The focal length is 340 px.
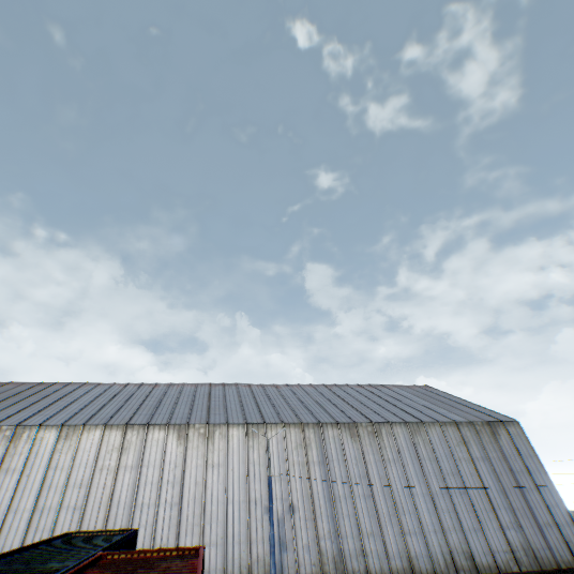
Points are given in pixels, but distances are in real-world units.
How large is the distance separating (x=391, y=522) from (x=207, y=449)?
523 inches

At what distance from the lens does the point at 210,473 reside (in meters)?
22.5

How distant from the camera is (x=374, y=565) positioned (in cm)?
2087

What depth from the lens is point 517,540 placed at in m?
23.6

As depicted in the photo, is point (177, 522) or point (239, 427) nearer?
point (177, 522)

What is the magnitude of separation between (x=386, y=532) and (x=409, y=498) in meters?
3.01

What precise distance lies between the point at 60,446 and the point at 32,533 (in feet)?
16.2

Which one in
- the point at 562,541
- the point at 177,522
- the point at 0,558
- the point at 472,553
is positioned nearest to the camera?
the point at 0,558

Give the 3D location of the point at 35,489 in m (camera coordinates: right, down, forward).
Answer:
(-15.75, 13.00, 19.89)

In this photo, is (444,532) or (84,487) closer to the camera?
(84,487)

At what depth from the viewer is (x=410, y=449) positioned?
2657cm

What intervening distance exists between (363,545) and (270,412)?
10.9 meters

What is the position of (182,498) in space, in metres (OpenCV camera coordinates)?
(-6.82, 14.01, 21.22)

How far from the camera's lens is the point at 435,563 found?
2164cm

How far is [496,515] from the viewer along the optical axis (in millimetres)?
24338

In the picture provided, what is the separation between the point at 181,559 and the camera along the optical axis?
7416mm

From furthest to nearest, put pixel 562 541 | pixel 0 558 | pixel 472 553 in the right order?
pixel 562 541 → pixel 472 553 → pixel 0 558

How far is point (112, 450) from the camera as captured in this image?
73.2ft

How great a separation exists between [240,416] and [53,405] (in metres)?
15.7

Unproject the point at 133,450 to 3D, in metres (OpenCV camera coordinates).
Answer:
(-10.69, 11.64, 22.55)

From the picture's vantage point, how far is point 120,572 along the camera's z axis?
252 inches

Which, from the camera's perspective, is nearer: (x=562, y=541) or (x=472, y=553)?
(x=472, y=553)

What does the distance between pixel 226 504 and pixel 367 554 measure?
9341 millimetres
